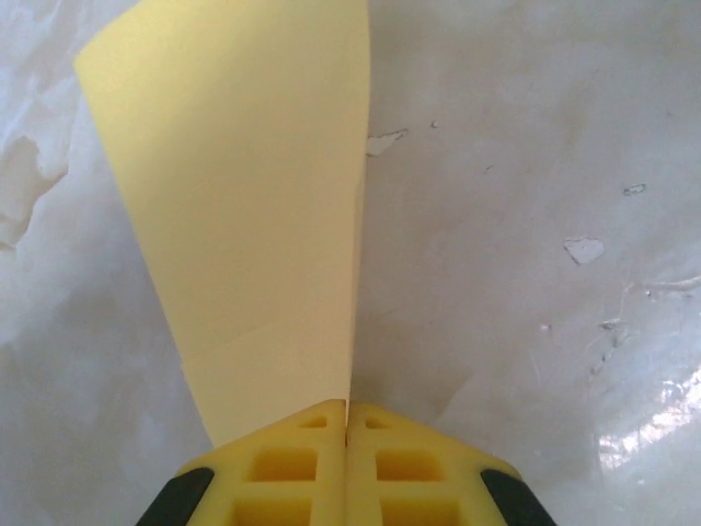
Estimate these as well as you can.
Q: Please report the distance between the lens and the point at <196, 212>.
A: 12.4 cm
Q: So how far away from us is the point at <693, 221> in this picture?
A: 9.0 cm
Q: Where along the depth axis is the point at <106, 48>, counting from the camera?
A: 13.5 cm
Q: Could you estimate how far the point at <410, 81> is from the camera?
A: 10.7 cm
